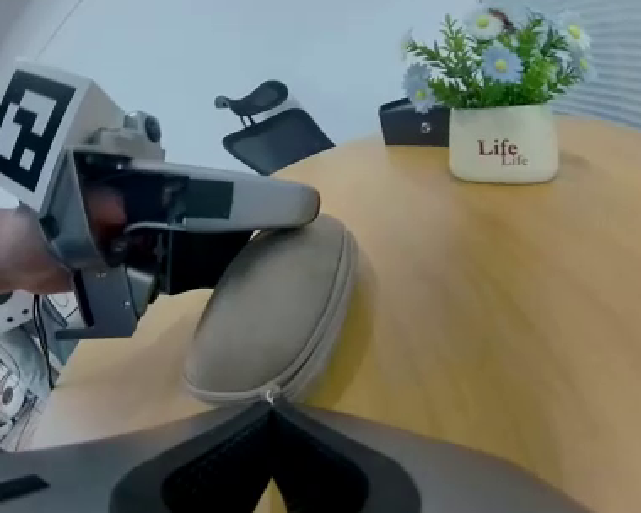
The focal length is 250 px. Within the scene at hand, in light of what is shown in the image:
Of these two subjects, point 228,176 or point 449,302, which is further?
point 449,302

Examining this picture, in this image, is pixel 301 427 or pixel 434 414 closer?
pixel 301 427

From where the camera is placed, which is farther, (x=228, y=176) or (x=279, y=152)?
(x=279, y=152)

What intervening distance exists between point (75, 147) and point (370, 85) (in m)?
1.317

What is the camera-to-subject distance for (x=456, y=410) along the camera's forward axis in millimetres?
101

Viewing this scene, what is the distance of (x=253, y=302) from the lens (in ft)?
0.432

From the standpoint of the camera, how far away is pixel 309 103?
1177mm

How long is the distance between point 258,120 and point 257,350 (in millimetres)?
1205

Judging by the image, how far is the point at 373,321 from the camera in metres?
0.162

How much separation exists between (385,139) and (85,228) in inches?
22.10

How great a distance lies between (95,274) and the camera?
110 mm

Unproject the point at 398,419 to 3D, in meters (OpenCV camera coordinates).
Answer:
(0.039, 0.074, 0.106)

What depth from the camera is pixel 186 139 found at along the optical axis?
1283mm

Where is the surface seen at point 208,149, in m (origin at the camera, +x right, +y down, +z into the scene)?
(-0.614, -0.624, 1.310)

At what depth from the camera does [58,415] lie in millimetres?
147

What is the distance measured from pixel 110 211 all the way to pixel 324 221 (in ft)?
0.403

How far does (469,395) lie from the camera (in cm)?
10.4

